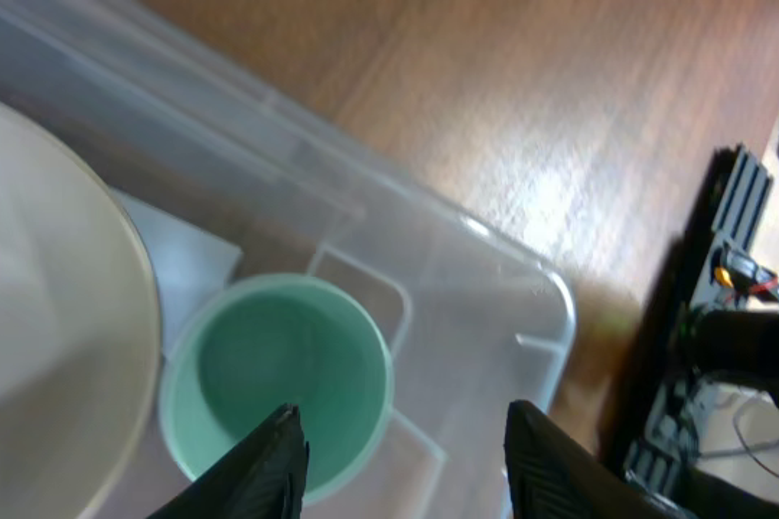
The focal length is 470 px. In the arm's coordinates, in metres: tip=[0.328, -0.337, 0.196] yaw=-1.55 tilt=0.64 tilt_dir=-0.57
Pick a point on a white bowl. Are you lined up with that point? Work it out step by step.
White bowl: at (54, 319)
Where the gripper would land if lowered straight down: (282, 338)
Error right in the image ≈ -0.107 m
Error up in the image ≈ 0.012 m
Image right, in the arm's axes = (cos(yaw), sin(yaw)) = (cos(-1.55), sin(-1.55)) = (0.021, -1.000)
Image up, in the arm's axes = (-sin(yaw), cos(yaw)) = (1.000, 0.021)
Move = error right × image right + error up × image up = -0.107 × (0.021, -1.000) + 0.012 × (1.000, 0.021) = (0.010, 0.107) m
Target = tip + move = (0.328, -0.337) + (0.010, 0.107) = (0.338, -0.230) m
Length of the move = √(0.010² + 0.107²) = 0.107 m
Lined up (within 0.02 m)? 0.107 ≥ 0.02, so no
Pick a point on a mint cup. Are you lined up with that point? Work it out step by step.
Mint cup: at (282, 345)
Where the gripper would land if lowered straight down: (282, 338)
Error right in the image ≈ 0.000 m
Error up in the image ≈ -0.004 m
Image right, in the arm's axes = (cos(yaw), sin(yaw)) = (cos(-1.55), sin(-1.55)) = (0.021, -1.000)
Image up, in the arm's axes = (-sin(yaw), cos(yaw)) = (1.000, 0.021)
Move = error right × image right + error up × image up = 0.000 × (0.021, -1.000) + (-0.004) × (1.000, 0.021) = (-0.004, 0.000) m
Target = tip + move = (0.328, -0.337) + (-0.004, 0.000) = (0.324, -0.337) m
Length of the move = √((-0.004)² + 0.000²) = 0.004 m
Lined up (within 0.02 m)? 0.004 < 0.02, so yes
